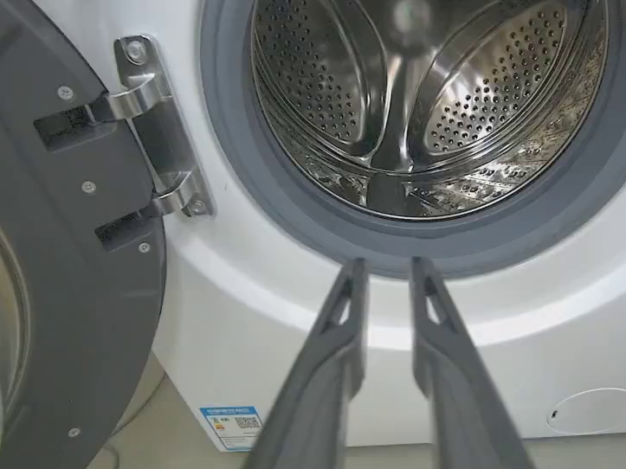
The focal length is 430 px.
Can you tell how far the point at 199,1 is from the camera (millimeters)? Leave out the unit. 294
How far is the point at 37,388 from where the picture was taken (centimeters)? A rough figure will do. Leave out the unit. 33
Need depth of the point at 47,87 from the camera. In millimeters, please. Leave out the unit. 266
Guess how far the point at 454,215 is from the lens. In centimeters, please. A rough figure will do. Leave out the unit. 45
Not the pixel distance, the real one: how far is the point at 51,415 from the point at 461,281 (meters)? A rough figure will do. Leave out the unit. 0.35
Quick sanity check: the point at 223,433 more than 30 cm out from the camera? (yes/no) yes
